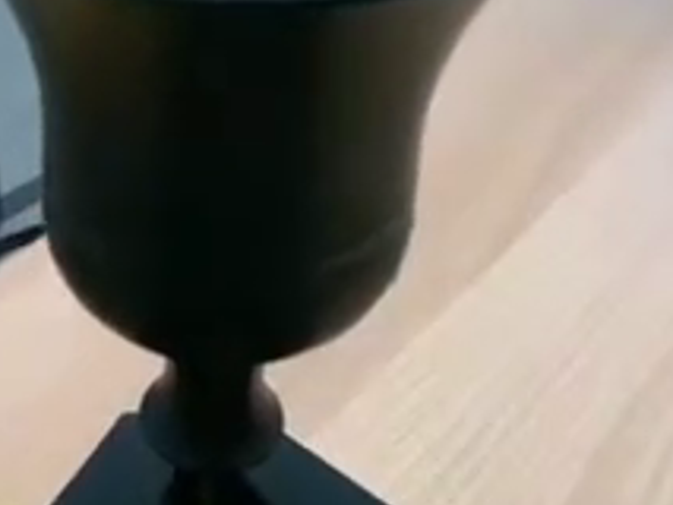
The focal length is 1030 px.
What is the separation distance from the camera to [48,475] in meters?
0.23

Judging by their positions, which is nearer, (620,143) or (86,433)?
(86,433)

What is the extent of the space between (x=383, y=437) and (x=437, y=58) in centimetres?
17.7

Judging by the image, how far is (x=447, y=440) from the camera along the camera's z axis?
24.3cm

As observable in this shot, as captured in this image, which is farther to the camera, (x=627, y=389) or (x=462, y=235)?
(x=462, y=235)

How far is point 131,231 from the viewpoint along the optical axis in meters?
0.07

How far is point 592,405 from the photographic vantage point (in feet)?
0.83

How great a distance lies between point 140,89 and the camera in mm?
67

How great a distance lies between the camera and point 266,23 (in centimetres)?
6.4

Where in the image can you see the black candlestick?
(248, 39)

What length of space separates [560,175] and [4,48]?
234.9 cm

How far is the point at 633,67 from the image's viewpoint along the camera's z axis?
37.4cm

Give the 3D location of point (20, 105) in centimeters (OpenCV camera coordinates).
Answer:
(-71.4, -33.7, 224.6)

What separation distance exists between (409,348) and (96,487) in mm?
186

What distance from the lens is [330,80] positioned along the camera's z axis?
0.07m

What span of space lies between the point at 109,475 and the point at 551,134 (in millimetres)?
275

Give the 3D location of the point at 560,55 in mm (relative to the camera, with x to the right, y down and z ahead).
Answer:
(74, -68, 381)
